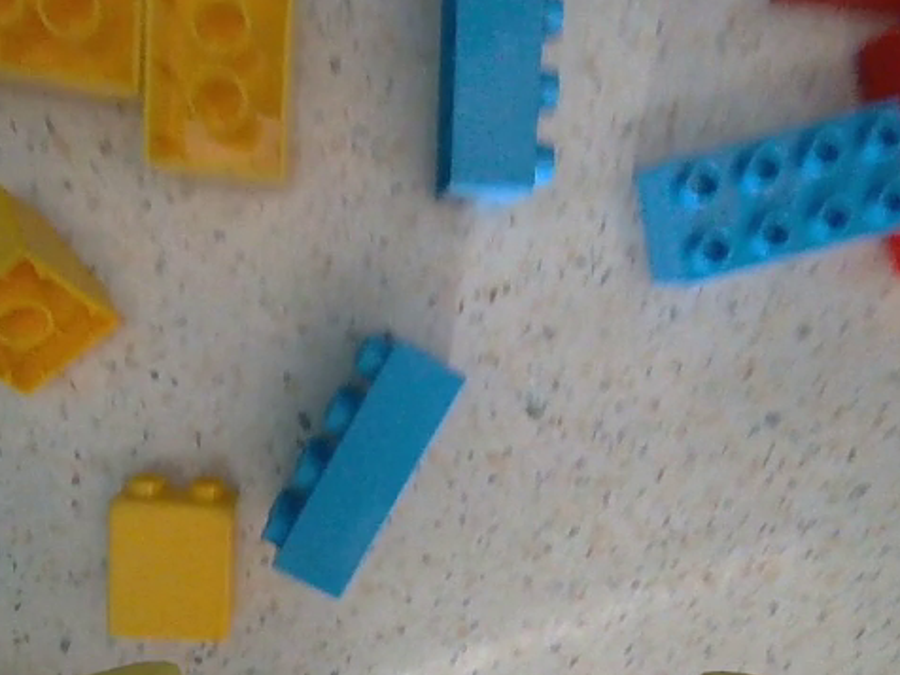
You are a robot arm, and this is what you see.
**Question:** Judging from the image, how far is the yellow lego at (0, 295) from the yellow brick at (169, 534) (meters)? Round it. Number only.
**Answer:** 0.07

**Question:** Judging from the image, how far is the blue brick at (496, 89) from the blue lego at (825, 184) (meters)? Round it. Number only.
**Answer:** 0.09

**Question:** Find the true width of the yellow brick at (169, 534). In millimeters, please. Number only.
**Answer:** 31

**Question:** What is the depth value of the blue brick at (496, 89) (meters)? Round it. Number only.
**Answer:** 0.16

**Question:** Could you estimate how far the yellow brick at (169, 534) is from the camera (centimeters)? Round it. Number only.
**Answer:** 19

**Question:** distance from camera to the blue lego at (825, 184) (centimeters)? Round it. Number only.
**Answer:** 18

